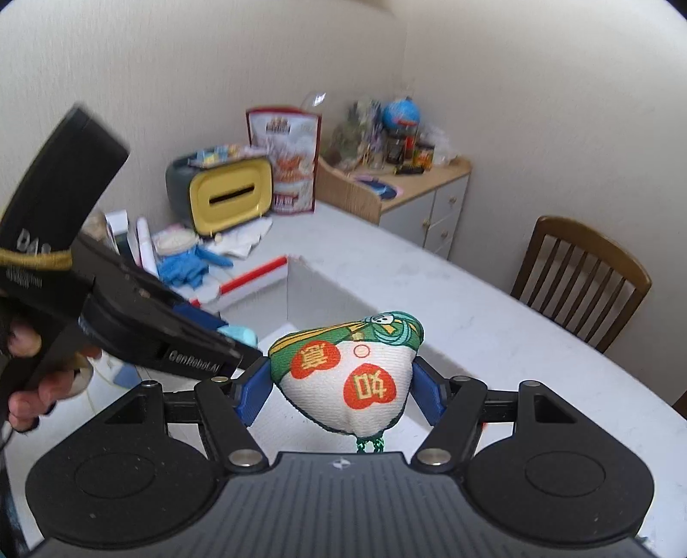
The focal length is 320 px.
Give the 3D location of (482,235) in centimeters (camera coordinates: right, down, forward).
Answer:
(54.8, -20.2, 114.6)

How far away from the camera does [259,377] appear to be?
0.359ft

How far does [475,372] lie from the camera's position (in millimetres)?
381

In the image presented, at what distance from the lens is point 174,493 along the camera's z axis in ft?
0.14

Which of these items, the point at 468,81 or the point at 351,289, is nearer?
the point at 351,289

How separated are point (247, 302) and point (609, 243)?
40.17 inches

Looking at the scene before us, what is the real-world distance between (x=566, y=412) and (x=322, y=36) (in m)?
0.98

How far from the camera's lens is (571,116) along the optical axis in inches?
27.51

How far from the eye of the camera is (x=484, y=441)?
272 mm

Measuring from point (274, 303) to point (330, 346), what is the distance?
0.940 ft

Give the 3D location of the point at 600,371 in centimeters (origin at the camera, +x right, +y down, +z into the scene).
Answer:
(41.2, 13.4, 37.0)

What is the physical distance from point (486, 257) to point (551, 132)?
0.56m

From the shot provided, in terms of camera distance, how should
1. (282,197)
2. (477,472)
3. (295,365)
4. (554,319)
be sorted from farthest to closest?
1. (554,319)
2. (282,197)
3. (295,365)
4. (477,472)

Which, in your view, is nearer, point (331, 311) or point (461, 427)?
point (461, 427)

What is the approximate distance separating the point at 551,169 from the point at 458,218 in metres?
0.43

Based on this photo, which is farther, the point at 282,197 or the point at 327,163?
the point at 327,163

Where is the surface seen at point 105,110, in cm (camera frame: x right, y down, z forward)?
(-45.7, -34.2, 41.8)

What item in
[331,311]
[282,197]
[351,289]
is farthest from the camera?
[282,197]

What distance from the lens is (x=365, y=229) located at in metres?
0.67

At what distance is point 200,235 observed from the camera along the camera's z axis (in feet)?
1.85

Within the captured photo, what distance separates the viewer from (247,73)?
1.997 feet

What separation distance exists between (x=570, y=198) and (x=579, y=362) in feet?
2.38

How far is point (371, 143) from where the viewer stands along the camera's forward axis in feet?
3.10
